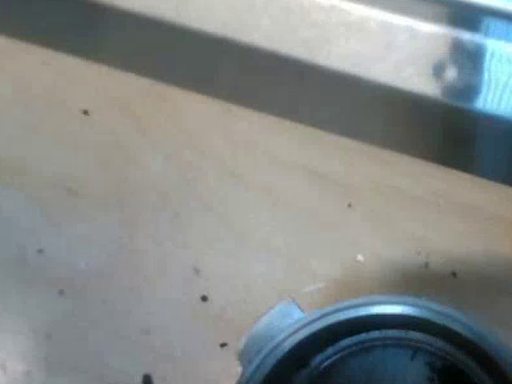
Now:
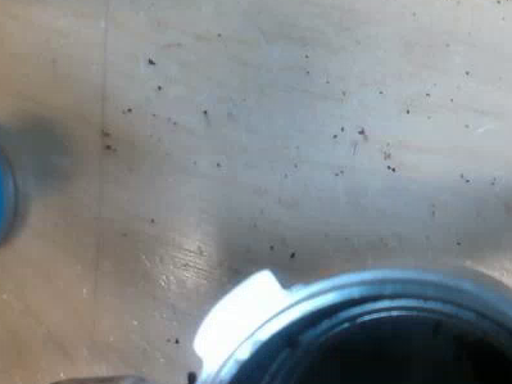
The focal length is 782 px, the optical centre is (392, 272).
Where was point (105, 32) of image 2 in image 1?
out of view
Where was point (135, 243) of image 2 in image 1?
out of view
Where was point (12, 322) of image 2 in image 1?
out of view
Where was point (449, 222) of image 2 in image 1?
out of view
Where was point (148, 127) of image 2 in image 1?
out of view
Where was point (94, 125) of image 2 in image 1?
out of view
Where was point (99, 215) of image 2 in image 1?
out of view
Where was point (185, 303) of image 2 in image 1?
out of view
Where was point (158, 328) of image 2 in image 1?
out of view
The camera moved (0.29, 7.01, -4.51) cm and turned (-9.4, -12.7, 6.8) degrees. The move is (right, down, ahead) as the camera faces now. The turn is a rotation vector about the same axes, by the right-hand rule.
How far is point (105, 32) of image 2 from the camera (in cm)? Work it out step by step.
In image 1: out of view, so can't triangulate
Depth ≈ 26.3 cm
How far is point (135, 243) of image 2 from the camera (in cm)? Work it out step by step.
In image 1: out of view, so can't triangulate
Depth ≈ 27.2 cm
